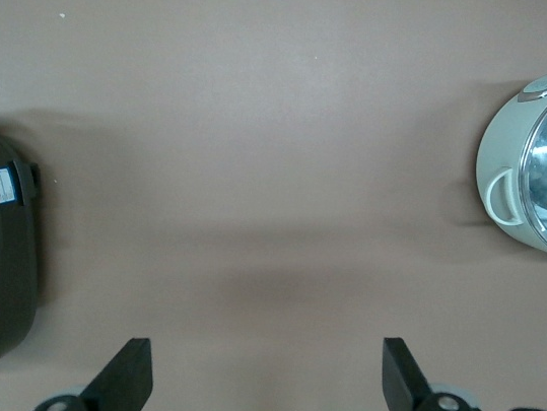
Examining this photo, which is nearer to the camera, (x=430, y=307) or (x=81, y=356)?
(x=430, y=307)

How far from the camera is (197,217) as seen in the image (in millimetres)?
619

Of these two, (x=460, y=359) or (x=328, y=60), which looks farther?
(x=460, y=359)

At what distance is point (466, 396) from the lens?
2.083 ft

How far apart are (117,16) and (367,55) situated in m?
0.371

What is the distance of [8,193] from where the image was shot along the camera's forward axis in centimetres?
53.4

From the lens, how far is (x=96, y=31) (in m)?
0.582

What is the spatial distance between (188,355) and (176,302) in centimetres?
9.3

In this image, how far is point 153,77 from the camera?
58.8 centimetres

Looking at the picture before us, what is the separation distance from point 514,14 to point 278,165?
40.5 cm

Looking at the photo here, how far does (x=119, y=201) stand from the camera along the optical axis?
0.623 m

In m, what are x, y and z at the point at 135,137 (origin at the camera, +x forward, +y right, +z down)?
(0.605, -0.209, -0.104)

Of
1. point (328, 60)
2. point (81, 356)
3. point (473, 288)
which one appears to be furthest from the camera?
point (81, 356)

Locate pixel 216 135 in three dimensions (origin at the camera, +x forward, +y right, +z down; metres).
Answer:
(0.596, -0.085, -0.106)

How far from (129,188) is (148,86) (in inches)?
6.19

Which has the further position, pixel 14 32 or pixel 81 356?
pixel 81 356

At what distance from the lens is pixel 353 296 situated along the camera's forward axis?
625 mm

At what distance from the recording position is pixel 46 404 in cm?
11.3

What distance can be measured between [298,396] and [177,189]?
15.59 inches

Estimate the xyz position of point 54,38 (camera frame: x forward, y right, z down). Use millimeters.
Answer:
(587, -323, -247)

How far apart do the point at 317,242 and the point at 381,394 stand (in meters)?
0.283

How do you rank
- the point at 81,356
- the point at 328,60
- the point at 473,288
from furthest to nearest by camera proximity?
the point at 81,356 → the point at 473,288 → the point at 328,60

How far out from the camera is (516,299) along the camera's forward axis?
0.610m
